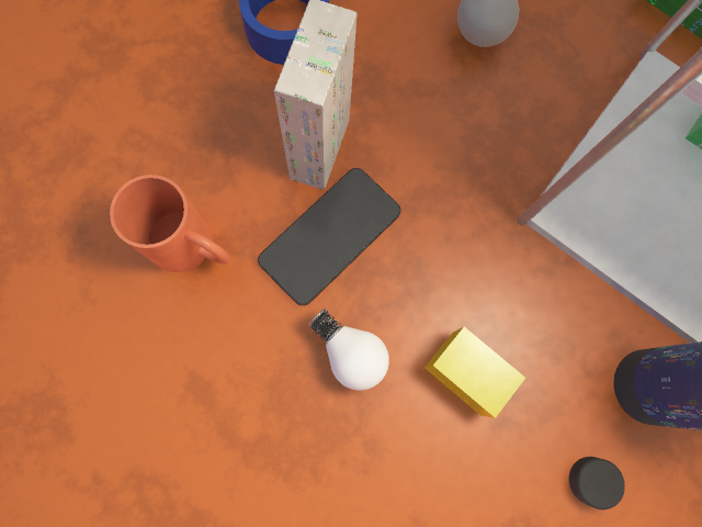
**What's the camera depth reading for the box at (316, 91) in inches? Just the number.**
17.1

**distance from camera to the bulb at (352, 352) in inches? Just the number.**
20.7

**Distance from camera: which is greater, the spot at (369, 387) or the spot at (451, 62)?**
spot at (451, 62)

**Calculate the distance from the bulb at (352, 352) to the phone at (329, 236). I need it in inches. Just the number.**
5.3

